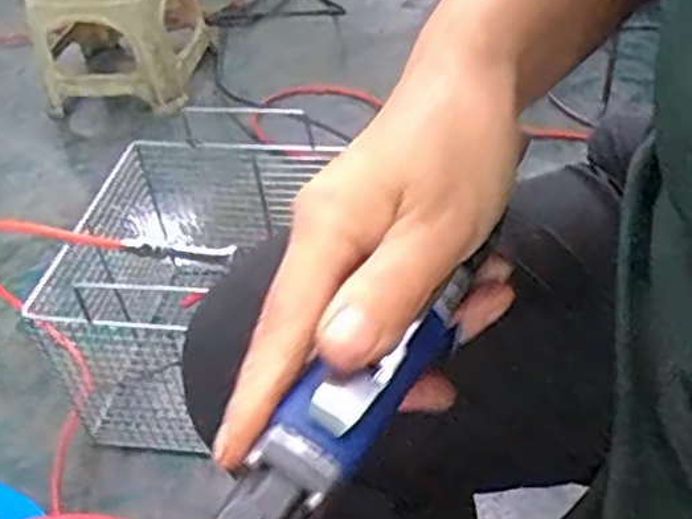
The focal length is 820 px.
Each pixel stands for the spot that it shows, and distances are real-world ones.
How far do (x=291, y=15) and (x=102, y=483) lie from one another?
1.168m

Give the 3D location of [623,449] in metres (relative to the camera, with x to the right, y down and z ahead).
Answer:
(0.140, 0.096, 0.400)

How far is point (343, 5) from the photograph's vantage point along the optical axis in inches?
68.66

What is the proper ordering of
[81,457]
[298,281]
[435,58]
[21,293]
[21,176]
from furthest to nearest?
[21,176] → [21,293] → [81,457] → [435,58] → [298,281]

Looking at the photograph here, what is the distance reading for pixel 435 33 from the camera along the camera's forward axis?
11.52 inches

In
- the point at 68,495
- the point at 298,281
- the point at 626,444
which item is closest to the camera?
the point at 298,281

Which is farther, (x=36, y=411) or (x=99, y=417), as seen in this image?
(x=36, y=411)

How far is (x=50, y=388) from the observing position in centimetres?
105.3

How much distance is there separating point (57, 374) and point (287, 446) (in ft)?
3.039

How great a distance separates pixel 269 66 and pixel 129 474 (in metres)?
0.901

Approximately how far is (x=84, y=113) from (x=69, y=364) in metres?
0.624

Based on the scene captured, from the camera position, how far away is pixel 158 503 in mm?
823

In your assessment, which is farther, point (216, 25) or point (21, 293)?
point (216, 25)

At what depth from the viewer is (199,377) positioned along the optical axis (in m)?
0.409

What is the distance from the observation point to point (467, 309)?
282 mm

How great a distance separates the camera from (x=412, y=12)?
5.539 feet

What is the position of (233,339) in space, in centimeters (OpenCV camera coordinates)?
(-5.7, 4.1, 41.8)

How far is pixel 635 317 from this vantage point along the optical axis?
0.384m

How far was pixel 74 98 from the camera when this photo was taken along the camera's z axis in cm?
152.9

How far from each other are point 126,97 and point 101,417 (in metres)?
0.781

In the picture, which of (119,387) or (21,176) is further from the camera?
(21,176)

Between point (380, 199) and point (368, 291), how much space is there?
3.1 cm

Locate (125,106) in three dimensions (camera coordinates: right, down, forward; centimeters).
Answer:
(-40.1, -27.6, 152.9)
